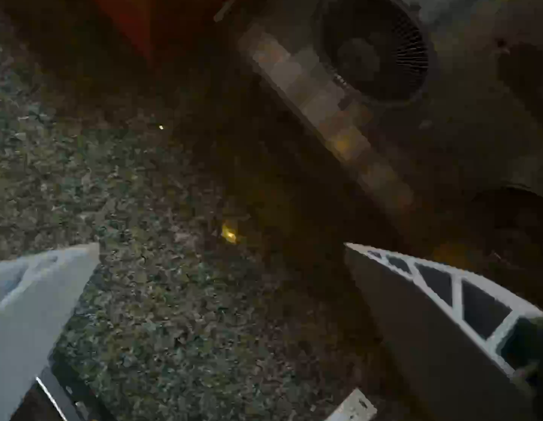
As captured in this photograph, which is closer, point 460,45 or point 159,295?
point 460,45

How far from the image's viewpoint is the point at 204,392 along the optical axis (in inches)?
25.51

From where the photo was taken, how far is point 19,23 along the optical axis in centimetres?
60.7

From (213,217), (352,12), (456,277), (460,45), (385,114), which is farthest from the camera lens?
(213,217)

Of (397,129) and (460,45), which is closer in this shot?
(460,45)

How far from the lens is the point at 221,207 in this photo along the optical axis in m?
0.689

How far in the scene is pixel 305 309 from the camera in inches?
28.11

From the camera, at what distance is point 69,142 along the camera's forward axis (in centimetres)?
61.9

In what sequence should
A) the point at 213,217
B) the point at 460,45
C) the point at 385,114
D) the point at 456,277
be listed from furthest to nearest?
the point at 213,217 → the point at 385,114 → the point at 460,45 → the point at 456,277

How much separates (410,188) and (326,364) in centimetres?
36.0

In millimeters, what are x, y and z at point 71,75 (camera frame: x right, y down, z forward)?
(-382, -253, 630)

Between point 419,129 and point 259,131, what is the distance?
0.294 meters

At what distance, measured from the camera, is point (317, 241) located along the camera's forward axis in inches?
28.91

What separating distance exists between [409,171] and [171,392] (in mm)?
568

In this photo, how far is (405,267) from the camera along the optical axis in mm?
95

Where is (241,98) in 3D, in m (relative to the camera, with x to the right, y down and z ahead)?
(-0.056, -0.224, 0.722)

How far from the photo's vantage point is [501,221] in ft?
1.966

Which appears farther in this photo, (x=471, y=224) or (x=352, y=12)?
(x=471, y=224)

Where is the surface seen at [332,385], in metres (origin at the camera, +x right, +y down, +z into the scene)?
(0.116, 0.326, 0.715)

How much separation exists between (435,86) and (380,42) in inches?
3.95

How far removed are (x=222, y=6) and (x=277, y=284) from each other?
0.540 m

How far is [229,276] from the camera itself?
26.79 inches

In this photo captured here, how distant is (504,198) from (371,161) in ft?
0.770
